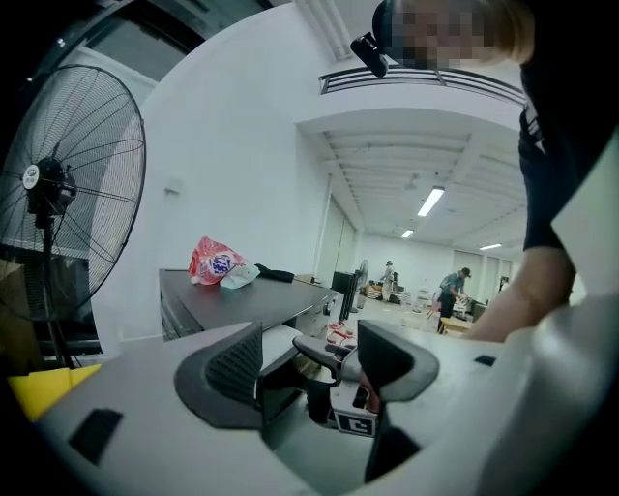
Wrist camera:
How far is point (315, 179) from where the picture was taken? Use feet. Just the number. Answer: 6.6
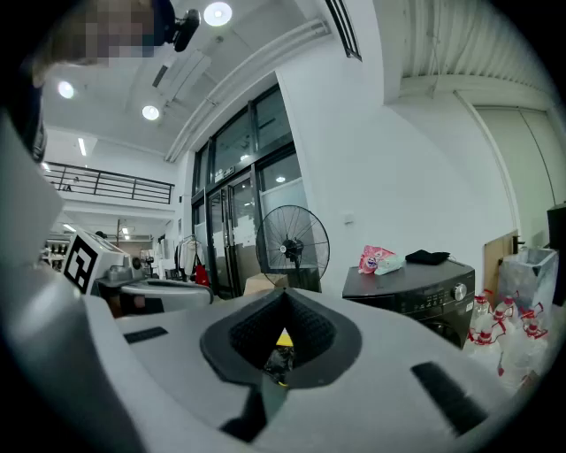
How far is point (190, 191) from where the picture was taken? Use feet. Just the number. Answer: 11.7
